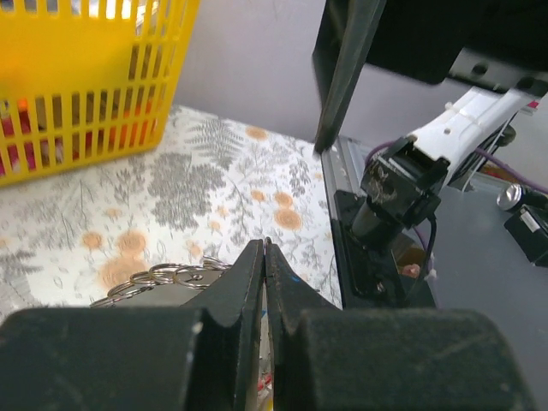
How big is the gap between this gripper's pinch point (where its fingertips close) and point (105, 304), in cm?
22.1

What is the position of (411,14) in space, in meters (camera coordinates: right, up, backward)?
(0.060, 0.080, -0.138)

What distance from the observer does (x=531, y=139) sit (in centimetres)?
175.8

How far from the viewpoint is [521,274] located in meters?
0.530

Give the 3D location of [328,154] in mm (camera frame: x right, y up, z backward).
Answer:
(115, 102, -633)

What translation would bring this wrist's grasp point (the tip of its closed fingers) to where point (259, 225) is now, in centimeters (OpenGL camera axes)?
(-0.8, -0.4, -28.7)

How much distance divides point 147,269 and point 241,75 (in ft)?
1.350

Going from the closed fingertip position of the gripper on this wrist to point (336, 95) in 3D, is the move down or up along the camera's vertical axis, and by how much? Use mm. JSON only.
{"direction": "up", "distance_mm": 52}

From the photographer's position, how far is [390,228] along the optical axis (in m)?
0.423

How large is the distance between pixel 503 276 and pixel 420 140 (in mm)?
291

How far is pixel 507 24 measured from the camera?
0.143 meters

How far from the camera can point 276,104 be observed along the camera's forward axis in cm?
64.1

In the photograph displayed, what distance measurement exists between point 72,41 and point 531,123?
7.048ft

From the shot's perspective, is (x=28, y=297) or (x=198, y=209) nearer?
(x=28, y=297)

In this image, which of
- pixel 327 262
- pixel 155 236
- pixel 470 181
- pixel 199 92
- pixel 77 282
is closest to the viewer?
pixel 77 282

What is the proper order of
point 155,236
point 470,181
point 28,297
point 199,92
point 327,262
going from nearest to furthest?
point 28,297 → point 155,236 → point 327,262 → point 199,92 → point 470,181

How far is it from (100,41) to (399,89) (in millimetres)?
511

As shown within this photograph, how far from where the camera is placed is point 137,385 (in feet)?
0.095

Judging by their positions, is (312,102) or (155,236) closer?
(155,236)

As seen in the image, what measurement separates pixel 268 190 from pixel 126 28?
0.874ft

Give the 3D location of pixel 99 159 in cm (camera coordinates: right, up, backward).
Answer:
(-21.2, 6.2, -42.1)

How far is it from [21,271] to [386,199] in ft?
1.232

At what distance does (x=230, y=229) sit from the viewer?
41.7cm

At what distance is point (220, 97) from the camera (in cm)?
63.6

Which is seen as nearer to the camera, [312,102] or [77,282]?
[77,282]

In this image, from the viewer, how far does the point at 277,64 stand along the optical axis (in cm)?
59.5

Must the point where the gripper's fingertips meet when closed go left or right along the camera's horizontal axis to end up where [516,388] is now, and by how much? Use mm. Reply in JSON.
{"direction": "right", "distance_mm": 23}
